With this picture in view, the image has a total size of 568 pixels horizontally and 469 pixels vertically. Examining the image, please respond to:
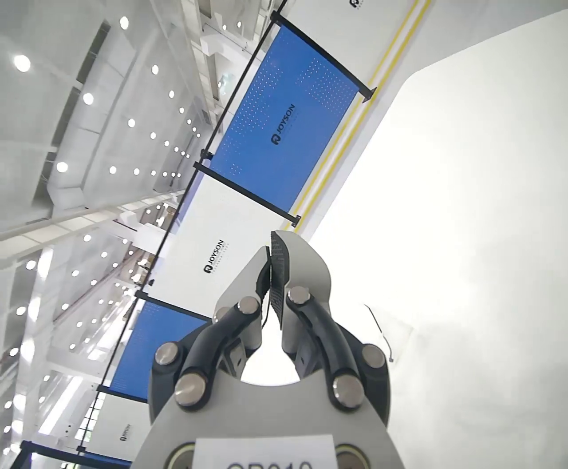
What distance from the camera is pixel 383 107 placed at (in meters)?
1.688

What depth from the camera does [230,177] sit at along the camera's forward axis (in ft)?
6.382

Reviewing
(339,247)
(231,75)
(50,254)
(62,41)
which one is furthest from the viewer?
(231,75)

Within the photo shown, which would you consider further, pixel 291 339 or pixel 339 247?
pixel 339 247

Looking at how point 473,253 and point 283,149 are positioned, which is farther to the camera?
point 283,149

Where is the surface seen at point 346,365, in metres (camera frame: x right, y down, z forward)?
(0.021, 0.037, 0.061)

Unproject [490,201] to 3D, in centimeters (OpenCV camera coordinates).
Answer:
(26.5, -4.6, 24.0)

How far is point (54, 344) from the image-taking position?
174.05 inches

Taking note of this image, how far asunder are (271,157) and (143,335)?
2.071 m

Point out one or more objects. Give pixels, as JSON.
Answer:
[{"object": "tie", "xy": [377, 325]}]

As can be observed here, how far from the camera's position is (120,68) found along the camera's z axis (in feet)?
13.895

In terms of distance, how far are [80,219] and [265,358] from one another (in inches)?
216.93

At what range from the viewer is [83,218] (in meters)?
4.352

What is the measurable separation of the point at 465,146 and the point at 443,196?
86 mm

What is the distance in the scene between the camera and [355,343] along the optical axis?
7.6 centimetres

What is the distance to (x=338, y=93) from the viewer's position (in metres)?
1.983

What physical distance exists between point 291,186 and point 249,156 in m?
0.503

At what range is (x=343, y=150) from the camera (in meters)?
1.984
